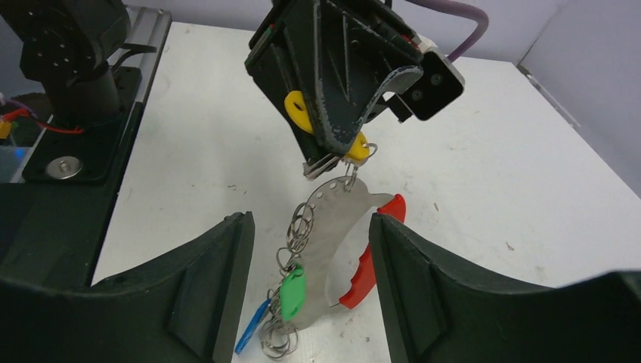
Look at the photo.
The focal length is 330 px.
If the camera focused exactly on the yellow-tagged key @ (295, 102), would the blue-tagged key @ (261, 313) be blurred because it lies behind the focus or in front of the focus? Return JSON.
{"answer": "behind the focus"}
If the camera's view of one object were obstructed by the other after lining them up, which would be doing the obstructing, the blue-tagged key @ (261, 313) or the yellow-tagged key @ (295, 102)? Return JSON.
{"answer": "the yellow-tagged key"}
